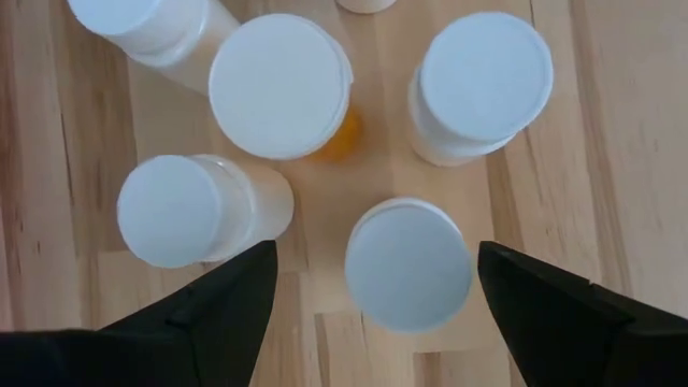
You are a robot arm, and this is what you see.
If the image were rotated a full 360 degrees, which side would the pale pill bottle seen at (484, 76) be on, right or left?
Right
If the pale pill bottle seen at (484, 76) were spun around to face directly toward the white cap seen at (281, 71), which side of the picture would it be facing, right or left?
Left
